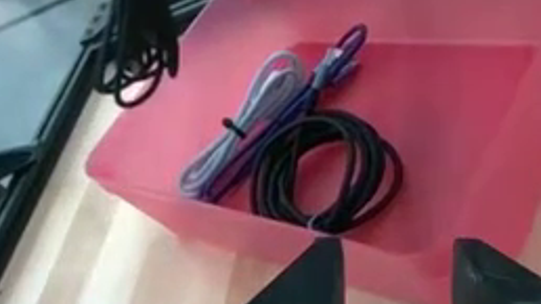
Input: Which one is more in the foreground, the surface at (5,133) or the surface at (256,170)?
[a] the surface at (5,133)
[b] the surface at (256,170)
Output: b
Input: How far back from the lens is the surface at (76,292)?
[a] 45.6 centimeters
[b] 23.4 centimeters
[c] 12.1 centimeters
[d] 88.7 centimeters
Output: a
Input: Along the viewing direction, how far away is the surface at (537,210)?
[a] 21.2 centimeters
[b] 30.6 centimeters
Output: b
